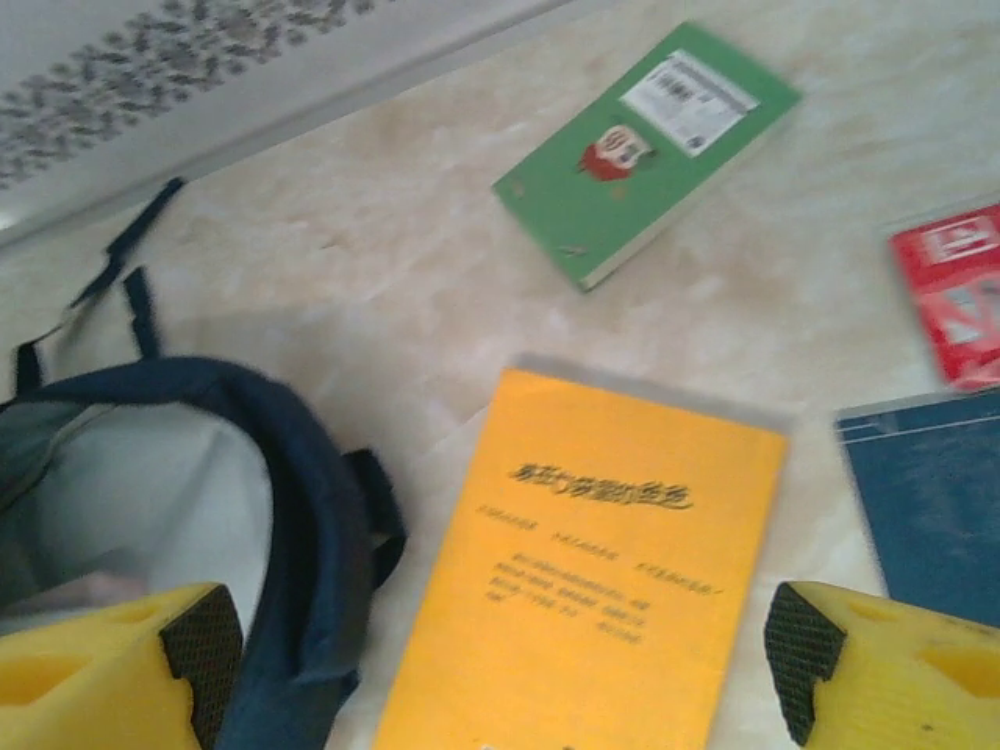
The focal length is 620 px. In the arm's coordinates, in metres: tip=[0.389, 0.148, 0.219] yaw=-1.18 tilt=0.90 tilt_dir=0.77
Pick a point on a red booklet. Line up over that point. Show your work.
Red booklet: at (952, 289)
Where the gripper would land: (693, 612)
Error right in the image: about 0.122 m
Error up in the image: about 0.129 m
Image right, in the arm's axes = (cos(yaw), sin(yaw)) = (cos(-1.18), sin(-1.18)) = (0.381, -0.925)
Image up, in the arm's axes = (-sin(yaw), cos(yaw)) = (0.925, 0.381)
Move = error right * image right + error up * image up = 0.122 * (0.381, -0.925) + 0.129 * (0.925, 0.381) = (0.166, -0.064) m
Target = tip + move = (0.389, 0.148) + (0.166, -0.064) = (0.555, 0.084) m
Length of the move = sqrt(0.166^2 + (-0.064)^2) = 0.178 m
Already lined up (within 0.02 m)? 0.178 >= 0.02, so no
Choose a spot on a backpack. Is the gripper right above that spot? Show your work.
Backpack: at (296, 517)
Where the gripper would land: (693, 612)
Error right in the image: about -0.150 m
Error up in the image: about 0.038 m
Image right, in the arm's axes = (cos(yaw), sin(yaw)) = (cos(-1.18), sin(-1.18)) = (0.381, -0.925)
Image up, in the arm's axes = (-sin(yaw), cos(yaw)) = (0.925, 0.381)
Move = error right * image right + error up * image up = -0.150 * (0.381, -0.925) + 0.038 * (0.925, 0.381) = (-0.022, 0.153) m
Target = tip + move = (0.389, 0.148) + (-0.022, 0.153) = (0.367, 0.301) m
Length of the move = sqrt((-0.022)^2 + 0.153^2) = 0.155 m
Lined up (within 0.02 m)? 0.155 >= 0.02, so no
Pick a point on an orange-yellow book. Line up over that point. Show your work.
Orange-yellow book: at (594, 564)
Where the gripper would land: (693, 612)
Error right in the image: about -0.041 m
Error up in the image: about 0.020 m
Image right, in the arm's axes = (cos(yaw), sin(yaw)) = (cos(-1.18), sin(-1.18)) = (0.381, -0.925)
Image up, in the arm's axes = (-sin(yaw), cos(yaw)) = (0.925, 0.381)
Move = error right * image right + error up * image up = -0.041 * (0.381, -0.925) + 0.020 * (0.925, 0.381) = (0.003, 0.046) m
Target = tip + move = (0.389, 0.148) + (0.003, 0.046) = (0.392, 0.194) m
Length of the move = sqrt(0.003^2 + 0.046^2) = 0.046 m
Already lined up (within 0.02 m)? 0.046 >= 0.02, so no
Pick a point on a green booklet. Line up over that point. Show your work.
Green booklet: at (644, 149)
Where the gripper would land: (693, 612)
Error right in the image: about 0.002 m
Error up in the image: about 0.235 m
Image right, in the arm's axes = (cos(yaw), sin(yaw)) = (cos(-1.18), sin(-1.18)) = (0.381, -0.925)
Image up, in the arm's axes = (-sin(yaw), cos(yaw)) = (0.925, 0.381)
Move = error right * image right + error up * image up = 0.002 * (0.381, -0.925) + 0.235 * (0.925, 0.381) = (0.218, 0.088) m
Target = tip + move = (0.389, 0.148) + (0.218, 0.088) = (0.607, 0.236) m
Length of the move = sqrt(0.218^2 + 0.088^2) = 0.235 m
Already lined up (within 0.02 m)? 0.235 >= 0.02, so no
